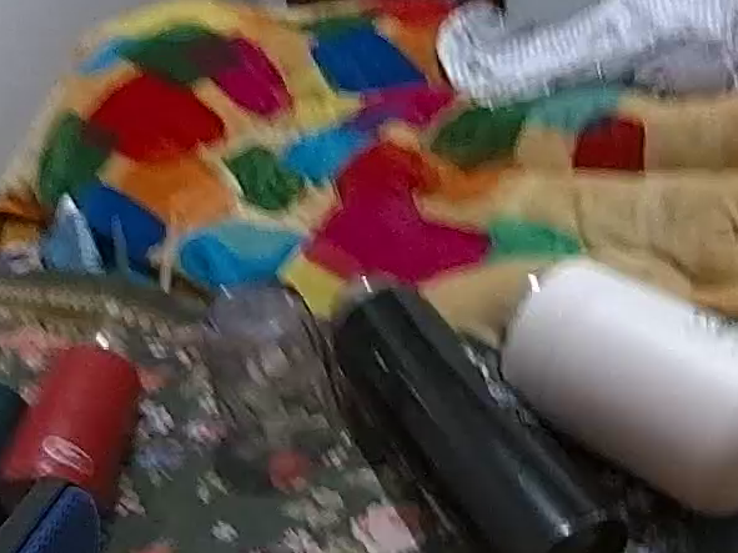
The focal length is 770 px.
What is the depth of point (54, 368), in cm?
41.2
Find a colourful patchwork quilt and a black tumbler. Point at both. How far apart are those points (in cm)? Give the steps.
Colourful patchwork quilt: pixel (226, 144), depth ≈ 88.8 cm
Black tumbler: pixel (490, 471), depth ≈ 31.2 cm
Difference across the image ≈ 34.5 cm
Depth difference = 88.8 - 31.2 = 57.6 cm
Total distance = √(difference across the image² + depth difference²) = √(34.5² + 57.6²) = 67.1 cm
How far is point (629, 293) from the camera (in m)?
0.354
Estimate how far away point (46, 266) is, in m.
0.762
